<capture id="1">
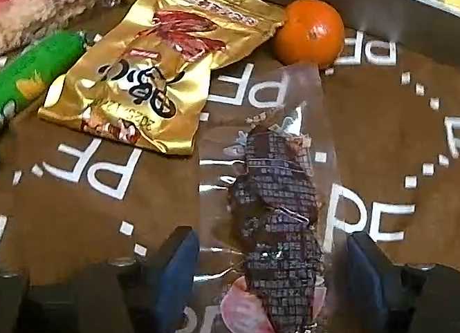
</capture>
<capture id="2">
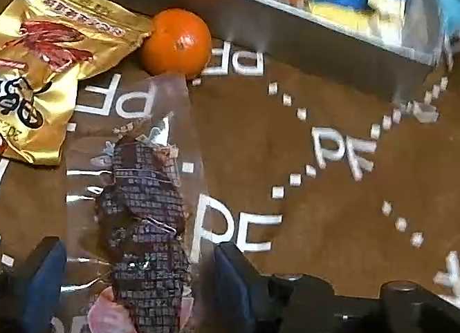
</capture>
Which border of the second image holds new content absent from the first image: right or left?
Right
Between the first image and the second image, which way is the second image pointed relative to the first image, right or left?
Right
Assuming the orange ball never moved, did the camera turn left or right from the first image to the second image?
Right
